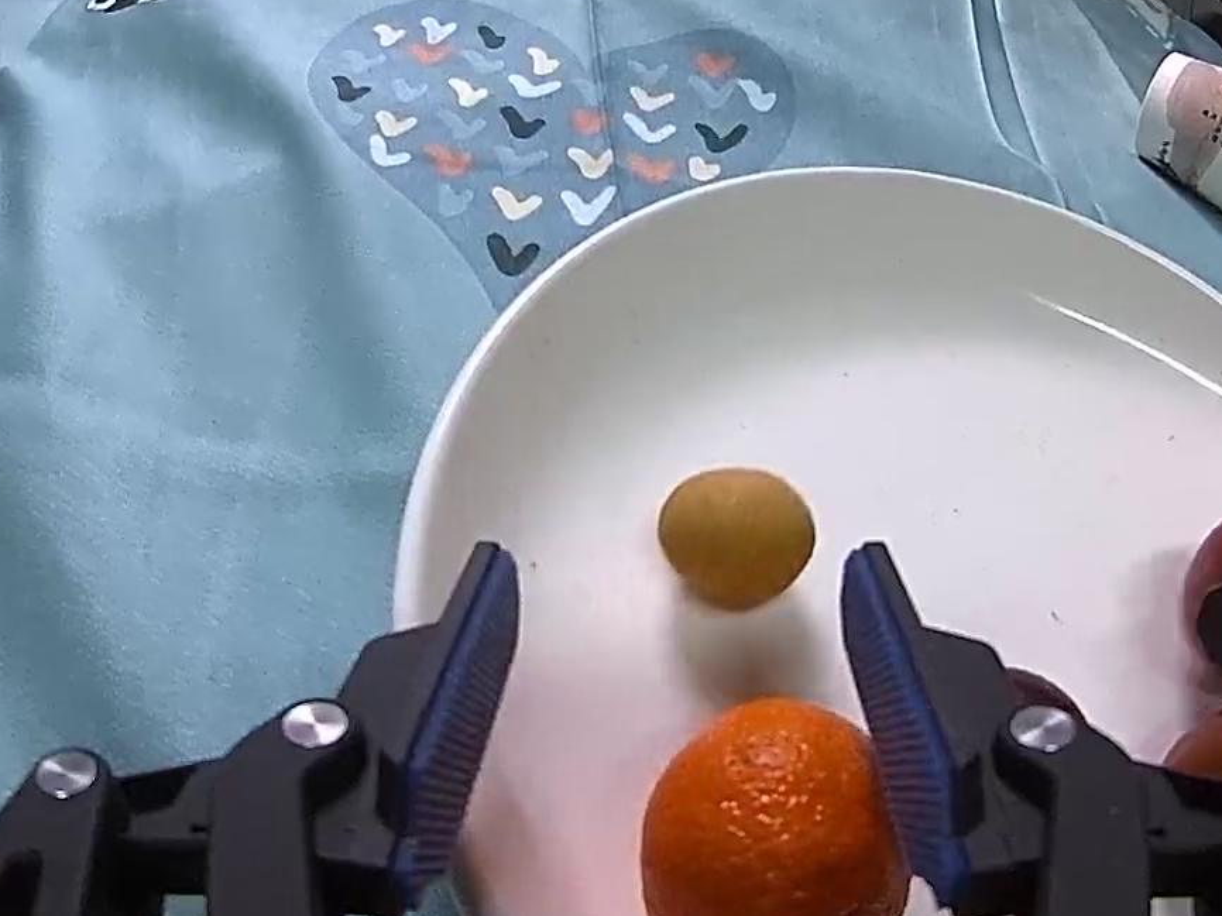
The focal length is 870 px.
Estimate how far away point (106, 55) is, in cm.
26.3
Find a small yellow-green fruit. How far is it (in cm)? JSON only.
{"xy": [735, 535], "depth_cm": 15.0}
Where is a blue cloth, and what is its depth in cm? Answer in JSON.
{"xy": [115, 363], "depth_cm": 17.6}
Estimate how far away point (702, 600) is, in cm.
16.2
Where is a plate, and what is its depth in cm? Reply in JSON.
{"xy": [961, 236], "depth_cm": 23.6}
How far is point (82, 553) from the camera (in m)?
0.14
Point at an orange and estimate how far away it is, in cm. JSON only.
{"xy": [773, 846], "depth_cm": 9.5}
